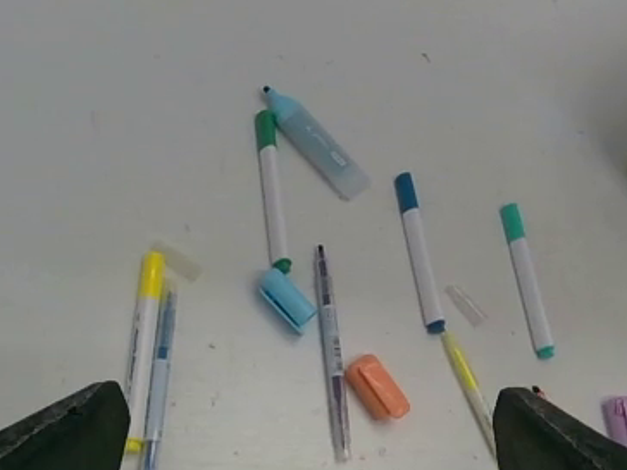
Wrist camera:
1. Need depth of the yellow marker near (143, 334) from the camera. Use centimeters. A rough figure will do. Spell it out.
forty centimetres
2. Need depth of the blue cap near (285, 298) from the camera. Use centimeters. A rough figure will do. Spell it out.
forty-three centimetres
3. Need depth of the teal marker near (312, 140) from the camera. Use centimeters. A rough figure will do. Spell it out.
forty-eight centimetres
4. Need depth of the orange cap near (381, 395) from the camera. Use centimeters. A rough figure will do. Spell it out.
forty-three centimetres
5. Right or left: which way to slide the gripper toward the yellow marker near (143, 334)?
left
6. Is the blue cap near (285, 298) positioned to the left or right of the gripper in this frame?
left
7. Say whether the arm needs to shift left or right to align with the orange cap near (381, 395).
right
